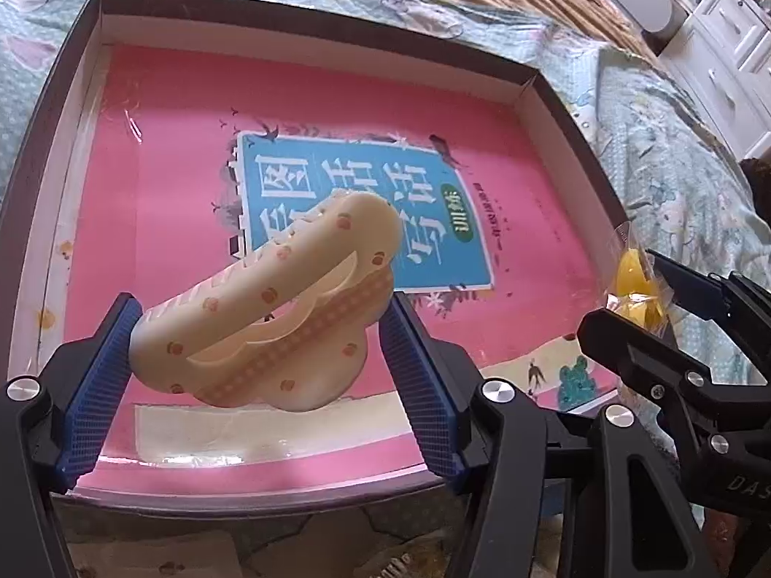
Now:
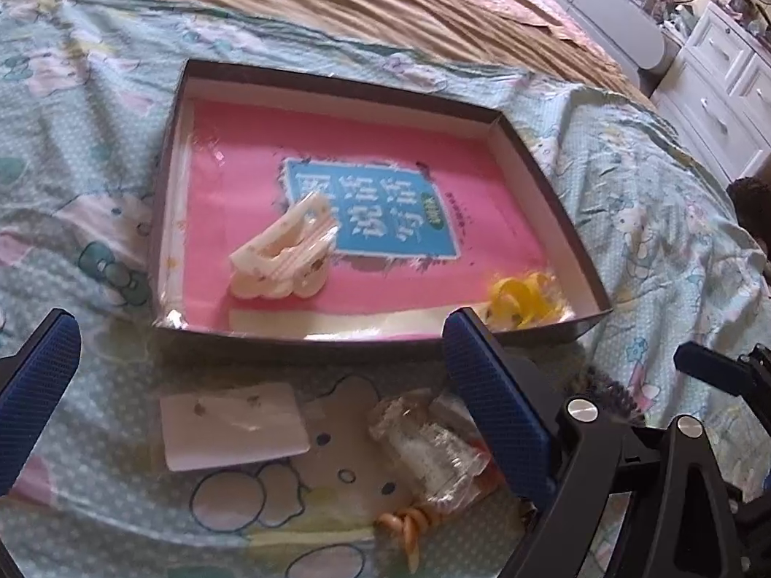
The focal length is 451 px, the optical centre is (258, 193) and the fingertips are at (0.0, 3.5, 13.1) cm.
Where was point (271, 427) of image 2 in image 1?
out of view
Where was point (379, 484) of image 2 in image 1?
out of view
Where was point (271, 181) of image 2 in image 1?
[216, 170]
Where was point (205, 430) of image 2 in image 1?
out of view
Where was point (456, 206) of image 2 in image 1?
[488, 204]
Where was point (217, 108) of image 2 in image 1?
[143, 56]
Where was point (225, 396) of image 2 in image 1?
[126, 555]
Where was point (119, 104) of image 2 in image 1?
[3, 57]
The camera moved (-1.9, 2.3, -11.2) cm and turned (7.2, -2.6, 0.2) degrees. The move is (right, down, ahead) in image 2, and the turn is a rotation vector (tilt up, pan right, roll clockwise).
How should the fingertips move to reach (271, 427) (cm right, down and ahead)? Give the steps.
Same point in image 1: out of view, so can't triangulate
Estimated depth ≈ 18.5 cm
Right of the camera ≈ 0.6 cm
Down from the camera ≈ 10.6 cm
From the fingertips = (right, down, depth) - fingertips = (0.6, 10.6, 18.5) - (0.0, 3.5, 13.1) = (0.6, 7.1, 5.4) cm
Would closing now pinch that exact spot? no
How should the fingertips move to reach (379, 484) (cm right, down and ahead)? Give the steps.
Same point in image 1: out of view, so can't triangulate
Estimated depth ≈ 18.2 cm
Right of the camera ≈ 6.0 cm
Down from the camera ≈ 14.3 cm
From the fingertips = (right, down, depth) - fingertips = (6.0, 14.3, 18.2) - (0.0, 3.5, 13.1) = (6.0, 10.8, 5.1) cm
Would closing now pinch that exact spot? no
